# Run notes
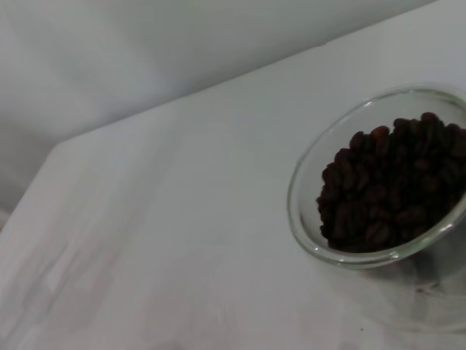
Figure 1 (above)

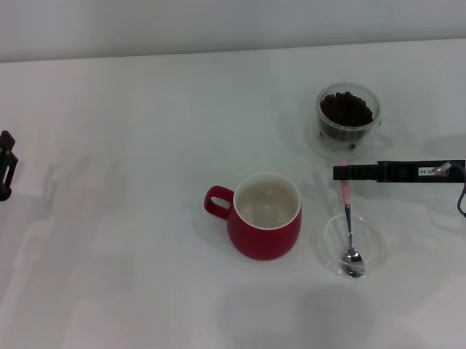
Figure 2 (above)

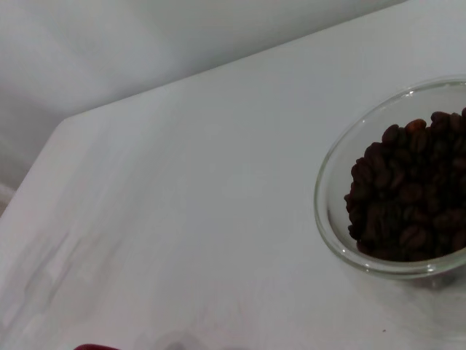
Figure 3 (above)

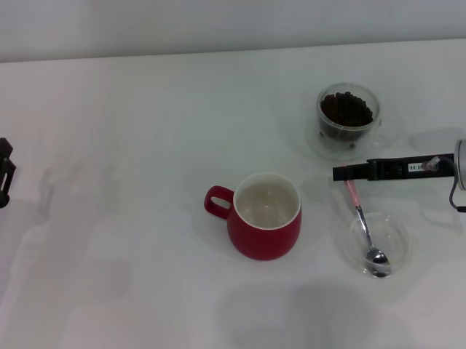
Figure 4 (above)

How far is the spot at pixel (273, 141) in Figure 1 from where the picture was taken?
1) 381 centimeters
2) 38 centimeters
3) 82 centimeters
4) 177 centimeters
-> 2
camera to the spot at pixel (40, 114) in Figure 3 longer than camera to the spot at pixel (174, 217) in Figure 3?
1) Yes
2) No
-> 1
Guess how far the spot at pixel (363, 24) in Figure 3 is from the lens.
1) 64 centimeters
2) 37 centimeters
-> 2
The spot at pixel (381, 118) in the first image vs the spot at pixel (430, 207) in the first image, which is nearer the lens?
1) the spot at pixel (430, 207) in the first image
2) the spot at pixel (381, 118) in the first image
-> 1
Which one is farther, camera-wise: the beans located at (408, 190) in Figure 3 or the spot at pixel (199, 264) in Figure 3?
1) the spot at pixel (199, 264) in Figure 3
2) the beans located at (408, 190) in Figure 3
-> 1
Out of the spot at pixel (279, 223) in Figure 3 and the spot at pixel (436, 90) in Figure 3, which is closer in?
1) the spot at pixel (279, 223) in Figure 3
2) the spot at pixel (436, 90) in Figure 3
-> 2
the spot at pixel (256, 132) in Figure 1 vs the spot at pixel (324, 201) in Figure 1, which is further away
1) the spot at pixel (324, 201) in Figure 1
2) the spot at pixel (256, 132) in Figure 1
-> 2
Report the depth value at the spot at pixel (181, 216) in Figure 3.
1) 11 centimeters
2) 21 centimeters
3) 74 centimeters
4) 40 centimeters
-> 4
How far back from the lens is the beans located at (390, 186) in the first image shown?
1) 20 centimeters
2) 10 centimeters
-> 1
